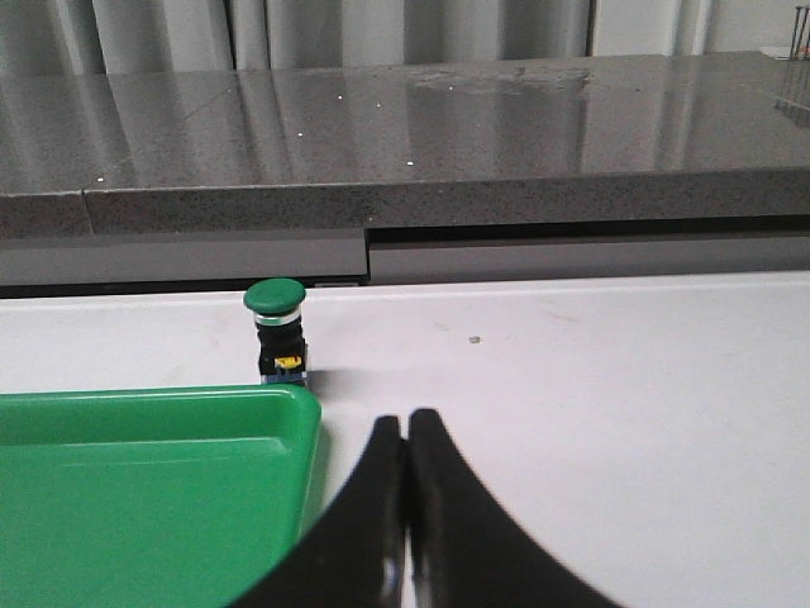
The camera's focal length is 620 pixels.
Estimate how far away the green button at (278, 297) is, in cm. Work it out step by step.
Actual size: about 3.7 cm
Endpoints: (244, 297), (304, 297)
Apparent size = 304 - 244 = 60 px
Depth = focal length * actual size / apparent size = 620 * 3.7 / 60 = 38.2 cm
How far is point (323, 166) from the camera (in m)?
0.553
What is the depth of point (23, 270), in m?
0.564
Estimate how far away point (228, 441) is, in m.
0.386
